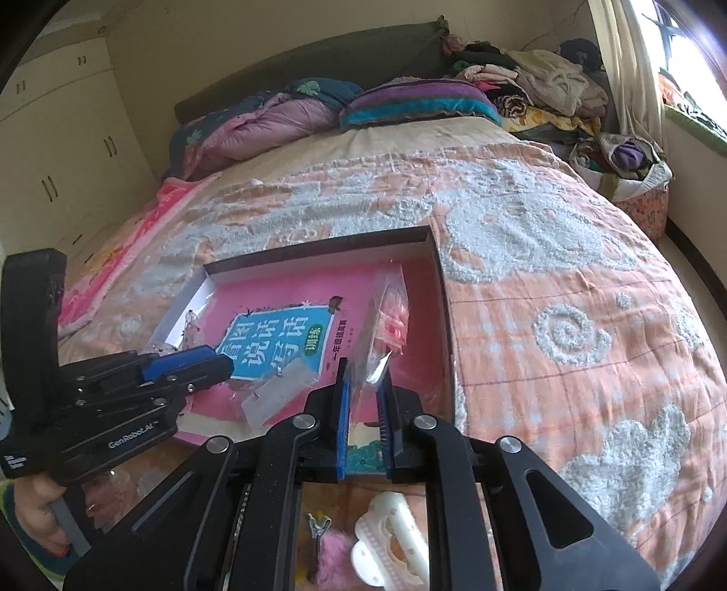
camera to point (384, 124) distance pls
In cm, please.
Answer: approximately 93.5 cm
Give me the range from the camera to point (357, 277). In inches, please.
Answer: approximately 11.4 in
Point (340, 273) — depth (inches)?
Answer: approximately 11.9 in
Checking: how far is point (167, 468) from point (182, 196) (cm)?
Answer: approximately 105.2 cm
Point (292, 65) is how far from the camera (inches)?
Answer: approximately 54.5 in
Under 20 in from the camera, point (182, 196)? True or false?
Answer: false
